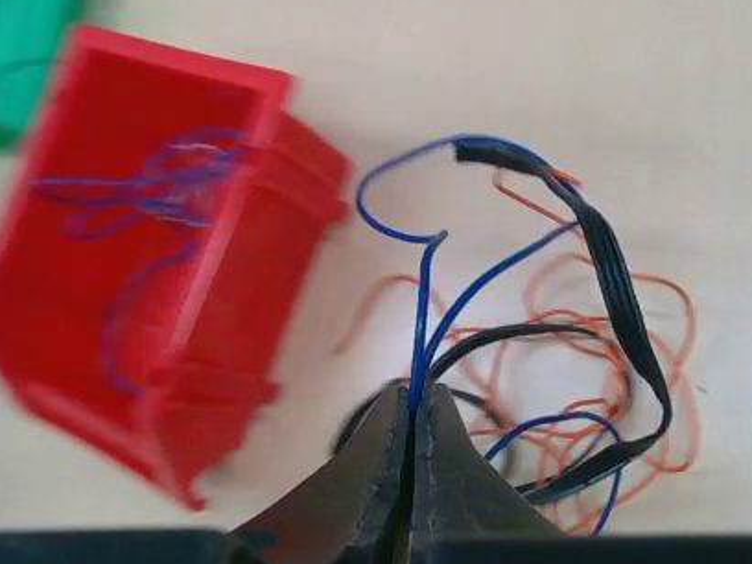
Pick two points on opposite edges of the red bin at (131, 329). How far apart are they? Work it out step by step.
Physical span: about 12.8 cm
Edges: (7, 197), (289, 311)
Span in the image = sqrt((289 - 7)^2 + (311 - 197)^2) = 304 px
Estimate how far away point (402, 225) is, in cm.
32.5
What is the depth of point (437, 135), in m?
0.33
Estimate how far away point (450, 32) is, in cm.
33.4
